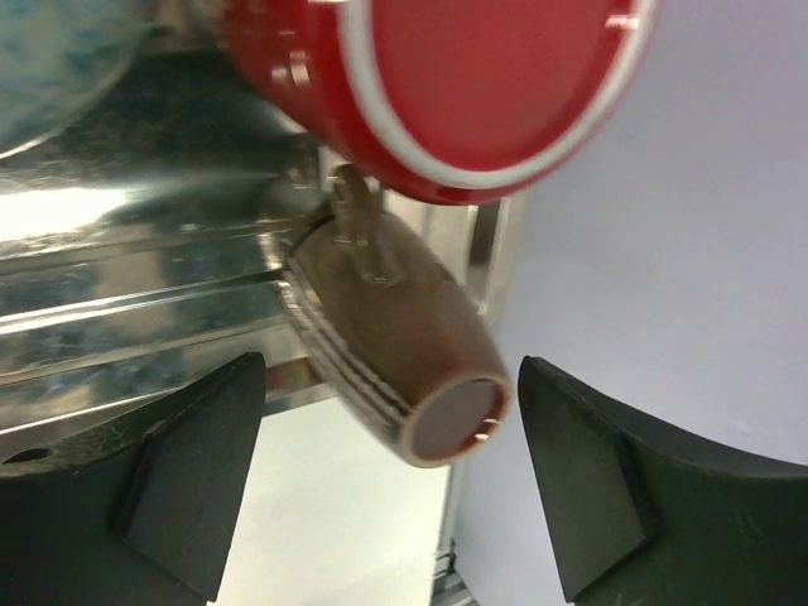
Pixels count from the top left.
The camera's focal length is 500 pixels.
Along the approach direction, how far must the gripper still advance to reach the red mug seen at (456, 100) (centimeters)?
0.7 cm.
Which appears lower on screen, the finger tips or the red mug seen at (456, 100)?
The finger tips.
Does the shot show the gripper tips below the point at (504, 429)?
No.
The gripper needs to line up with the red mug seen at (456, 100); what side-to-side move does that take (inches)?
Right by 0.5 in.
